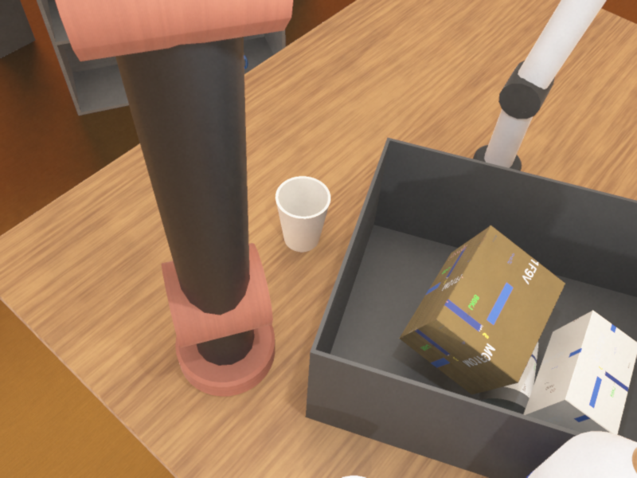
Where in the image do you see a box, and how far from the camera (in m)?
[484, 313], 0.617 m

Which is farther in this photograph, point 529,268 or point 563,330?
point 563,330

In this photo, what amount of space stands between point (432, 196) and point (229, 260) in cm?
36.8

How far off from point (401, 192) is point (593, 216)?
0.233 metres

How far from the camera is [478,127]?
1006mm

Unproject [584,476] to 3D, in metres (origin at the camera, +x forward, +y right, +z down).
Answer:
(0.427, 0.185, 0.166)

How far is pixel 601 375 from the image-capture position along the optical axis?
63.5 cm

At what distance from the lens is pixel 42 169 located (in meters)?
2.104

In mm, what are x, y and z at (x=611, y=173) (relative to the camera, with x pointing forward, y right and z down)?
(956, 457, -103)

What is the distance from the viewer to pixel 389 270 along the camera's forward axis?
2.715 feet

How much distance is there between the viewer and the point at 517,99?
0.791 metres

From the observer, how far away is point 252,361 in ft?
2.318

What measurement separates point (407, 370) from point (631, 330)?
303mm

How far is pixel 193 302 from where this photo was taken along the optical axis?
0.583 metres

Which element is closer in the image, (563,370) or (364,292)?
(563,370)

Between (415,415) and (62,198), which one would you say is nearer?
(415,415)

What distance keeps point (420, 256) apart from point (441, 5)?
2.010 ft

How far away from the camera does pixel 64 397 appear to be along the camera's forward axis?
1632 millimetres

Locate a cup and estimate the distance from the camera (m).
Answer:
(302, 204), 0.840 m
